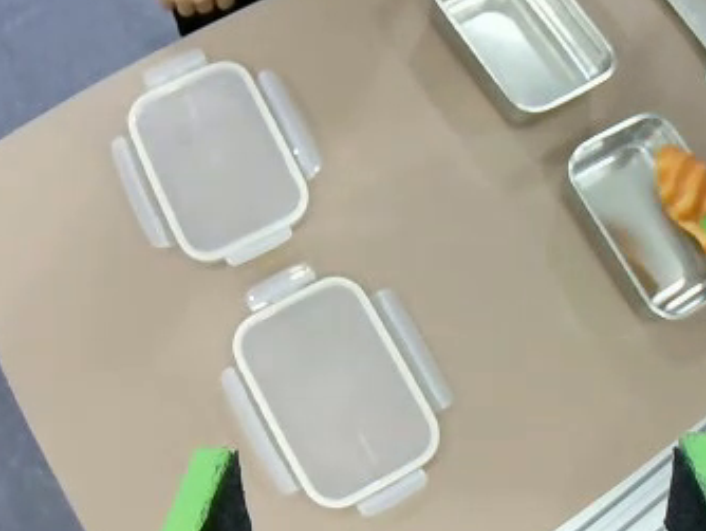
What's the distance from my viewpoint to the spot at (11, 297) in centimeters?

69.1

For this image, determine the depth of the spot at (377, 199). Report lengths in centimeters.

72.0

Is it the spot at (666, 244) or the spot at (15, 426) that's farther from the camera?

spot at (15, 426)

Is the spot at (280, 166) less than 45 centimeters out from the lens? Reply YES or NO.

NO

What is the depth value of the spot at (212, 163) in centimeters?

72.2

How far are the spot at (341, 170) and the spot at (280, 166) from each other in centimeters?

5.8

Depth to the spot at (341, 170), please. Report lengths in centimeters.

72.7

